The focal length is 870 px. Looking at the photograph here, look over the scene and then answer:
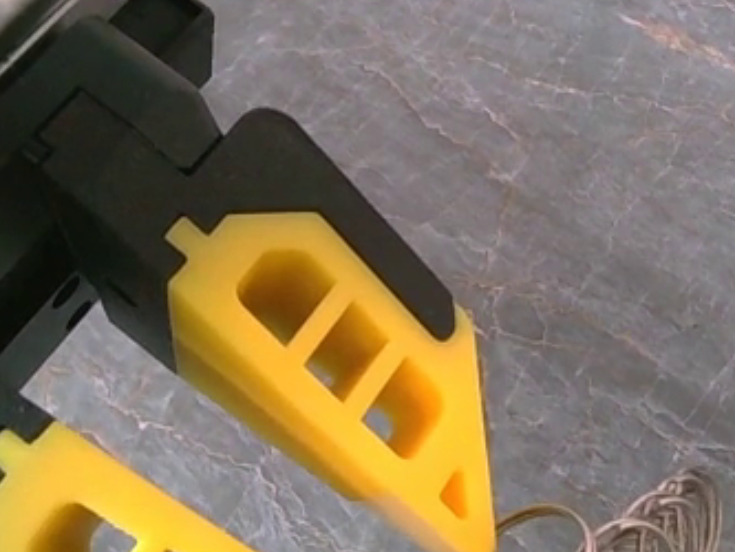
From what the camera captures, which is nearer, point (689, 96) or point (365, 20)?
point (689, 96)

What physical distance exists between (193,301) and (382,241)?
2.7cm

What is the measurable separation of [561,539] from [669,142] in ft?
0.545

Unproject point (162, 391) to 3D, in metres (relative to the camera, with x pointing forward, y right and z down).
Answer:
(0.319, -0.075, 0.043)

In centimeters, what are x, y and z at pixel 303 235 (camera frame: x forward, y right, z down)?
(11.1, -0.8, -0.5)

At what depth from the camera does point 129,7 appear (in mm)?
130

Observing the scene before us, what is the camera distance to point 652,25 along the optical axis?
14.77 inches

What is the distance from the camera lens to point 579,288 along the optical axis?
0.306m

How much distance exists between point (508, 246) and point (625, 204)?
0.047 metres

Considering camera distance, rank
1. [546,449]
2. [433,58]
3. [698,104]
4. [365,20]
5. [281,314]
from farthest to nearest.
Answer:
[365,20] → [433,58] → [698,104] → [546,449] → [281,314]

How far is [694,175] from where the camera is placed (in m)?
0.324

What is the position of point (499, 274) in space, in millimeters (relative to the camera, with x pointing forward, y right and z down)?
(317, 49, 0)

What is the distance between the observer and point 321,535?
274mm

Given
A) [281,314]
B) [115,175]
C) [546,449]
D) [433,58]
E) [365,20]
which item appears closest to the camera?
[115,175]

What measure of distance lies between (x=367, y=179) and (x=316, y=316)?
0.820 ft

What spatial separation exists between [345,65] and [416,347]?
11.93 inches

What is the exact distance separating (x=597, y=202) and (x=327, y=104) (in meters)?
0.131

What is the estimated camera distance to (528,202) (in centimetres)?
33.3

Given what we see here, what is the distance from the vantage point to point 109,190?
0.102 metres

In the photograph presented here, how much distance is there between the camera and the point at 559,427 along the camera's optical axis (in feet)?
0.910

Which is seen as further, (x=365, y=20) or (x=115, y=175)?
(x=365, y=20)

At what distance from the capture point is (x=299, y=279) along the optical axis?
0.116 m

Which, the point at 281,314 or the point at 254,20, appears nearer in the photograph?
the point at 281,314
